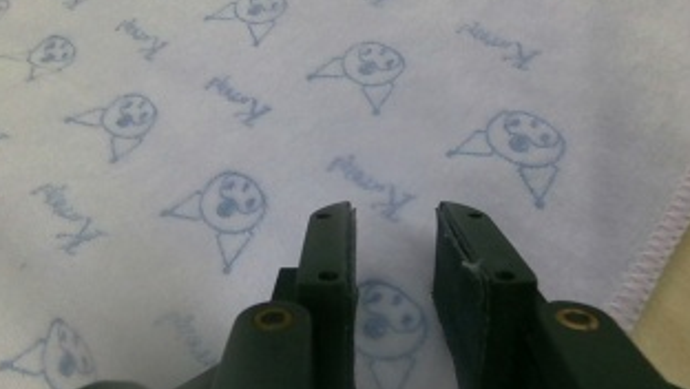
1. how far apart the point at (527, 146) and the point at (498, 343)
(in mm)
The direct distance between the point at (527, 146) and the point at (498, 343) works out to 66 millimeters.
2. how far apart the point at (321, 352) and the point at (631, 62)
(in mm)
The direct distance between the point at (321, 352) and the point at (631, 62) works out to 124 millimeters.
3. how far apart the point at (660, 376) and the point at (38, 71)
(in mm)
The direct distance between the point at (660, 376) and the point at (38, 71) works out to 212 millimeters.
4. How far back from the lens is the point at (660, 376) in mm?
Seen from the camera, the point at (660, 376) lies at a depth of 55 millimeters.
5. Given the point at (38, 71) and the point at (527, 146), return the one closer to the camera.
In the comparison between the point at (38, 71) and the point at (527, 146), the closer to the camera is the point at (527, 146).
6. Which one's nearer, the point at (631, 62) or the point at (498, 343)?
Out of the point at (631, 62) and the point at (498, 343), closest to the camera is the point at (498, 343).
